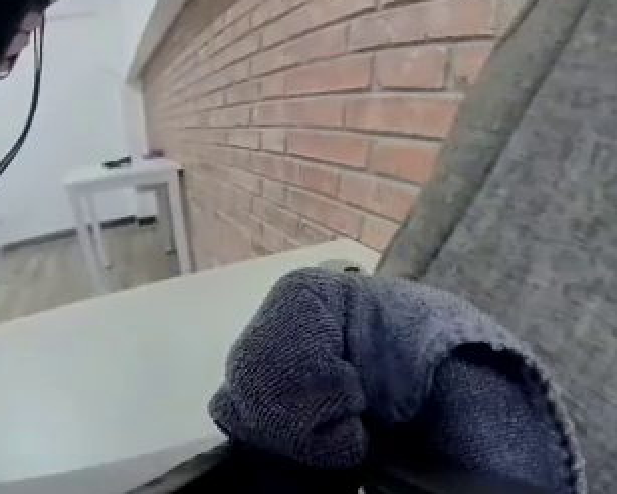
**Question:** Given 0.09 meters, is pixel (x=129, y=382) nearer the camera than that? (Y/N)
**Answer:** N.

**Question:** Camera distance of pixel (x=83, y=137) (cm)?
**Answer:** It's about 239.0 centimeters away.

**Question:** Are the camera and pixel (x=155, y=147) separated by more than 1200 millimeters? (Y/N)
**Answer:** Y.

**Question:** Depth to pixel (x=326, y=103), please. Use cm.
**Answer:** 51.7 centimeters.

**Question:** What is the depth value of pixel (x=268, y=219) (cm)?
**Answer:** It's roughly 77.9 centimeters from the lens.

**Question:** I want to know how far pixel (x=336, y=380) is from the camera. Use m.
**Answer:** Pixel (x=336, y=380) sits about 0.089 meters away.

